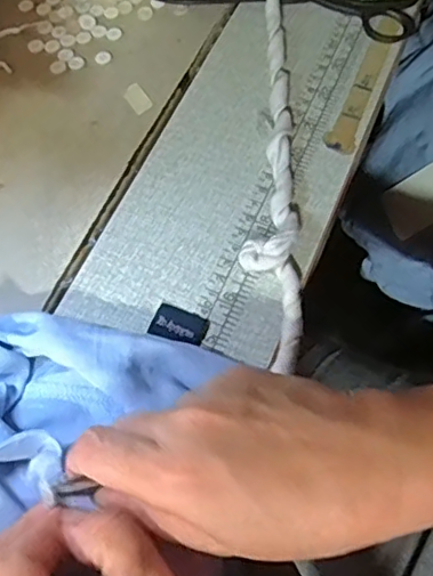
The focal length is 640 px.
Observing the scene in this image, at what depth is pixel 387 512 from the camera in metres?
0.236

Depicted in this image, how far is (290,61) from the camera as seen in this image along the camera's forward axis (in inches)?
15.45

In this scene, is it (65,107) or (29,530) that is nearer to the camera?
(29,530)

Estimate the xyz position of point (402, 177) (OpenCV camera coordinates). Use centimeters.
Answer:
(16.8, -10.0, 56.7)

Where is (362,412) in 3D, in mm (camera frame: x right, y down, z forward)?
(57, 48, 252)

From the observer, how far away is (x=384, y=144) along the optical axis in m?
0.589

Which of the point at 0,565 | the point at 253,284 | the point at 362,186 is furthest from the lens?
the point at 362,186

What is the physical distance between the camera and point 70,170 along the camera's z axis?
14.40 inches

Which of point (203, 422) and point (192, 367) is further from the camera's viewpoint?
point (192, 367)

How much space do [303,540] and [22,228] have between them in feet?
0.717

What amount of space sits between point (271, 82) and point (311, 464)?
23.9 centimetres

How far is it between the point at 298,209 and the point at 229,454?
0.164 meters

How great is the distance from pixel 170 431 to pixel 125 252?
0.131 metres

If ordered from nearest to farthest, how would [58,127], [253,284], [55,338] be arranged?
[55,338]
[253,284]
[58,127]

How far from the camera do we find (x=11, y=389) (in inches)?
11.93

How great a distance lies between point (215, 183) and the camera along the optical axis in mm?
360

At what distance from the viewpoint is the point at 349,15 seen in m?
0.407

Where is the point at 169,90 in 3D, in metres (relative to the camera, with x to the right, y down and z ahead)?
(-0.029, -0.123, 0.387)

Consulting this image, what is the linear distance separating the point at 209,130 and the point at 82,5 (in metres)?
0.138

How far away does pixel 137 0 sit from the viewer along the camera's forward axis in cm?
41.9

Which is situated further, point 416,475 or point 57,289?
point 57,289

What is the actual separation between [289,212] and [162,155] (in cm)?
8.5

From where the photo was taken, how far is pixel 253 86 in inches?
15.25
